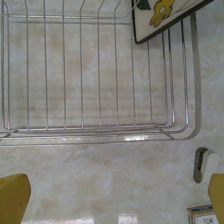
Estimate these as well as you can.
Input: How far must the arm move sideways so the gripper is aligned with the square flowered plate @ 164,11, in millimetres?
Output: Right 68 mm.
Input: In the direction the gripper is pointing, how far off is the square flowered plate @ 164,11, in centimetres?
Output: Approximately 24 cm.
